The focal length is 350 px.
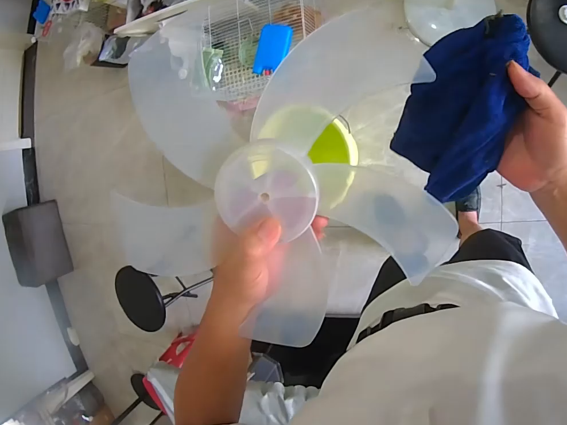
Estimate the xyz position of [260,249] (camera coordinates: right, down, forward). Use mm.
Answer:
(-20, 31, 295)

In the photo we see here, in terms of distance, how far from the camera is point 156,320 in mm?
1363

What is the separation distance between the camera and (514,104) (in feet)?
0.785

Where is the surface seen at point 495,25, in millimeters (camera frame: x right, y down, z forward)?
(173, -164, 231)

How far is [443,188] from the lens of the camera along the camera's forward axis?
1.063 ft

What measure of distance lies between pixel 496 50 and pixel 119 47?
5.090ft

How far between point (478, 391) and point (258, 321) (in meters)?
0.234

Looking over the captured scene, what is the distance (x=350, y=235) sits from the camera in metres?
1.506

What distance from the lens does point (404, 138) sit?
0.345 meters

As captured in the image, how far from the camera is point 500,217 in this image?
3.854 ft

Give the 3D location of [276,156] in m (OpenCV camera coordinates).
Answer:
(-0.006, -0.045, 0.286)

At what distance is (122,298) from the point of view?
1.421 metres

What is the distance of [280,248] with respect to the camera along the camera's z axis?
35.5cm

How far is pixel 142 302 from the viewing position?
4.466ft
